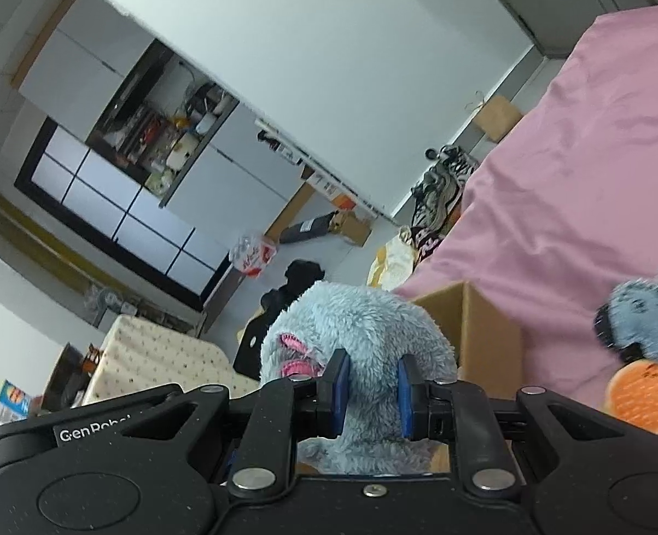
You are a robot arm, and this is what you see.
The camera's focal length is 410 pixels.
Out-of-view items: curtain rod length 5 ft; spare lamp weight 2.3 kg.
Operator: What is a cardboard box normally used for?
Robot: Storing or shipping things
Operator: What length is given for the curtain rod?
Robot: The curtain rod's length is given as 5 ft.
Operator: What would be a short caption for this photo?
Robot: Gripper holding a fluffy toy indoors
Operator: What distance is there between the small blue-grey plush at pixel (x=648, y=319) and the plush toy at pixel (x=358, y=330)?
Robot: 18 cm.
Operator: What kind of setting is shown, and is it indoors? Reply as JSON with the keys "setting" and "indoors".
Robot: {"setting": "home", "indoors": true}
